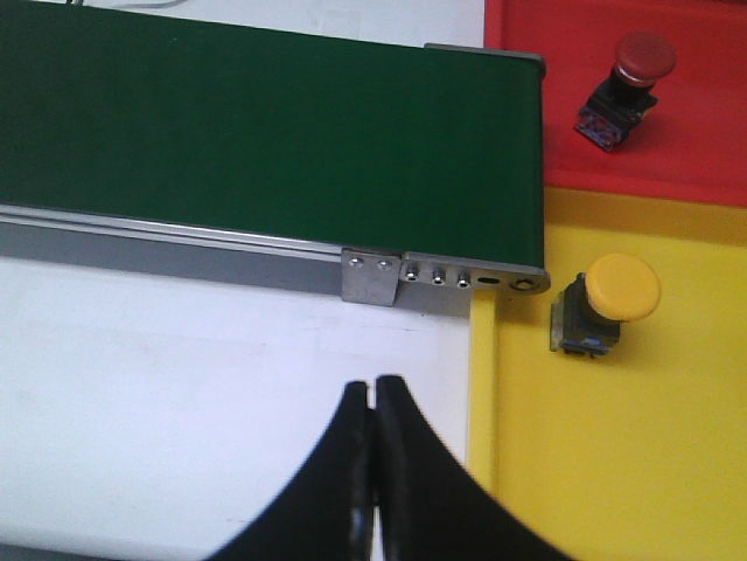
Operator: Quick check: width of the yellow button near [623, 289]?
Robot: 1.5 inches
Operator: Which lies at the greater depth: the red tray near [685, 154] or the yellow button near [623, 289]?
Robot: the red tray
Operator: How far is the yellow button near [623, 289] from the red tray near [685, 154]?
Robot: 7.6 inches
